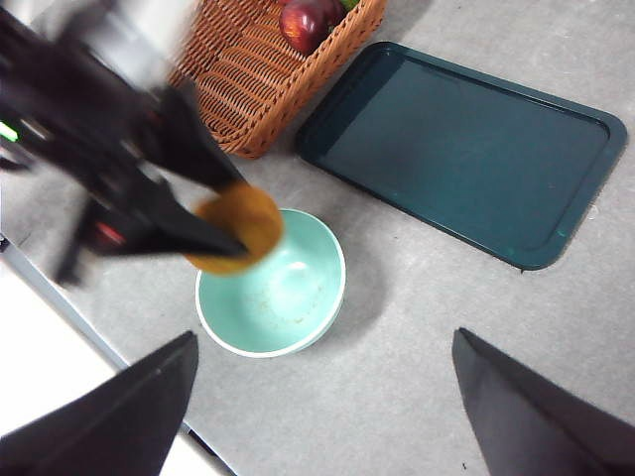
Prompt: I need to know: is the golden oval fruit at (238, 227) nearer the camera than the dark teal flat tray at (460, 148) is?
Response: Yes

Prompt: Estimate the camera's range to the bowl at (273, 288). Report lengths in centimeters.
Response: Around 40.0cm.

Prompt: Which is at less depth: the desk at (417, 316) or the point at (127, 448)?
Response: It's the point at (127, 448).

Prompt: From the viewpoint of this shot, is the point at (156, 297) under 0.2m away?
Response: No

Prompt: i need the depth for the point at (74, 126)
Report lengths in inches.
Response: Estimated at 7.4in.

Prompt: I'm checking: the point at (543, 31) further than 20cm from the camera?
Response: Yes

